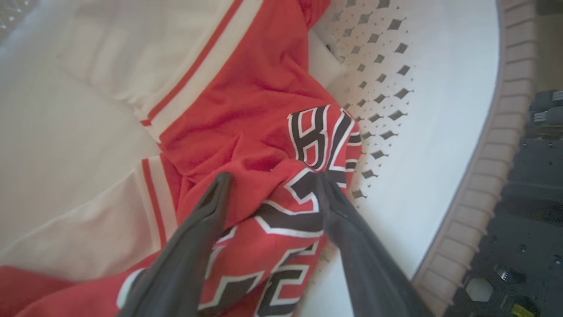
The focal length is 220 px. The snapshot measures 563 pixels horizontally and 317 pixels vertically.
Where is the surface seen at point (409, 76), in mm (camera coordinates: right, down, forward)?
(81, -47, 134)

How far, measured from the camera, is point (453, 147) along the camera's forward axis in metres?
0.105

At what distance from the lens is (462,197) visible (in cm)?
9.2

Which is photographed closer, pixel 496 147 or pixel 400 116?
pixel 496 147

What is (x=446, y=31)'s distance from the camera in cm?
10.7

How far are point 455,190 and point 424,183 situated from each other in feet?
0.048

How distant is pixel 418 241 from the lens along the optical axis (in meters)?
0.096

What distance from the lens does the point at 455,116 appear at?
10.9 cm

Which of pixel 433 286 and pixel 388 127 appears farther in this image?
pixel 388 127

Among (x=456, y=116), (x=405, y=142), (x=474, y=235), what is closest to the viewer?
(x=474, y=235)

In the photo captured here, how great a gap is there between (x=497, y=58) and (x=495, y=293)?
284 millimetres

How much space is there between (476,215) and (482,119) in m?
0.045

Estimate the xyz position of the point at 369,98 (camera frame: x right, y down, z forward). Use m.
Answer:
(0.067, -0.040, 0.160)

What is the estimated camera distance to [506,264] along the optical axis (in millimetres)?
231

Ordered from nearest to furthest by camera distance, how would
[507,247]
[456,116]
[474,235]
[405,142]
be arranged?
[474,235] < [456,116] < [405,142] < [507,247]

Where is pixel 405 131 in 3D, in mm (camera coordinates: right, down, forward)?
(78, -13, 132)

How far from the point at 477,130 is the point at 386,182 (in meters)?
0.051

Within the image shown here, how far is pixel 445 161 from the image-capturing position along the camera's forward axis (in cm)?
10.5

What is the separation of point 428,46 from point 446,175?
2.87 inches

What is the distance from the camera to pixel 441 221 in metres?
0.094

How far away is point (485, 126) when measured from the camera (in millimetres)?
96

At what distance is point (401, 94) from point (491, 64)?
48 mm
